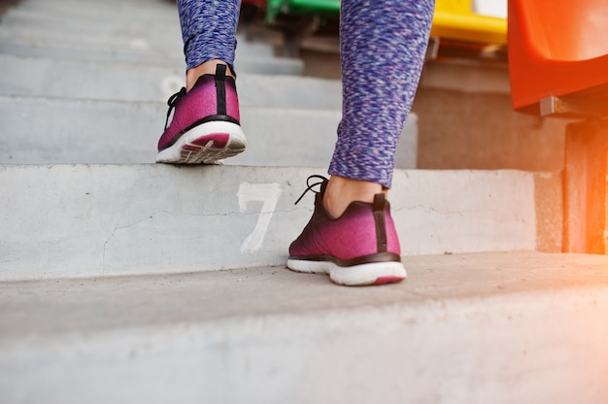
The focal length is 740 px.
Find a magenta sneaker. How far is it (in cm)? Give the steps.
Pixel: (350, 244)
Opposite edges: (299, 236), (399, 251)
Size in pixels = sqrt((399 - 299)^2 + (251 - 236)^2) = 101 px
Physical size ≈ 13.1 cm
Distance from the camera = focal length * physical size / size in pixels = 740 * 13.1 / 101 = 96.0 cm
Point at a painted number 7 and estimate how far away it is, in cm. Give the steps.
Pixel: (264, 215)
Opposite edges: (253, 252), (261, 184)
Size in pixels = sqrt((261 - 253)^2 + (252 - 184)^2) = 68 px
Physical size ≈ 11.1 cm
Distance from the camera = focal length * physical size / size in pixels = 740 * 11.1 / 68 = 120.8 cm
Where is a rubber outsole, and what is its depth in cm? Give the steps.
Pixel: (353, 272)
Opposite edges: (287, 267), (406, 276)
Size in pixels = sqrt((406 - 287)^2 + (276 - 267)^2) = 119 px
Physical size ≈ 15.2 cm
Distance from the camera = focal length * physical size / size in pixels = 740 * 15.2 / 119 = 94.5 cm
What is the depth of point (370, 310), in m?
0.840
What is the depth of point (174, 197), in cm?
112.0
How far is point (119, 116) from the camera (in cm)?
137.2
